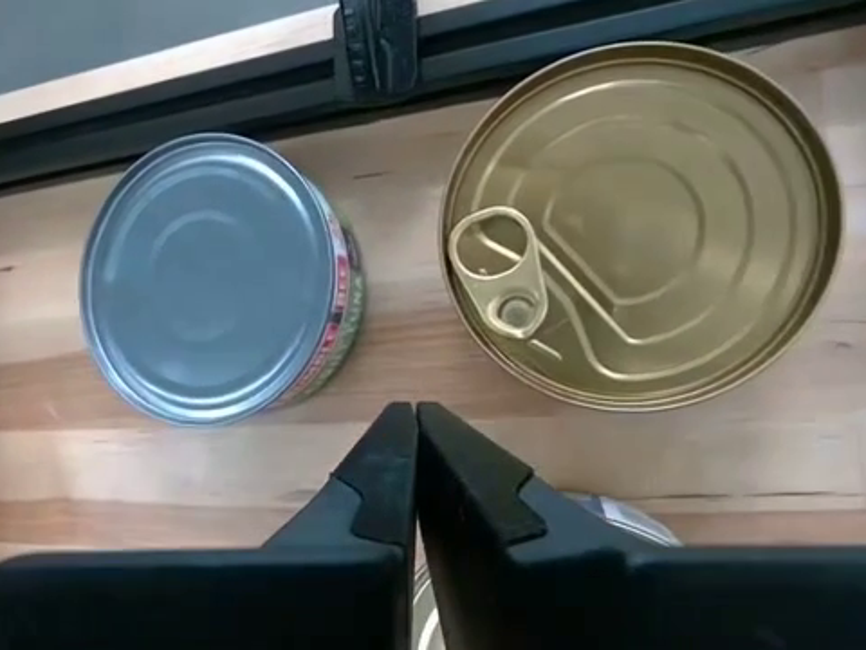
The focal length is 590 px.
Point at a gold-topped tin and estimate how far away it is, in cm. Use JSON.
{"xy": [639, 235], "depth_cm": 13.9}
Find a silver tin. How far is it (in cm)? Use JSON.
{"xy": [222, 287], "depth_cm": 17.1}
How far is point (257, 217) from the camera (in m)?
0.169
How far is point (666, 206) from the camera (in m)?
0.138
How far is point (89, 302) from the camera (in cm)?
18.3
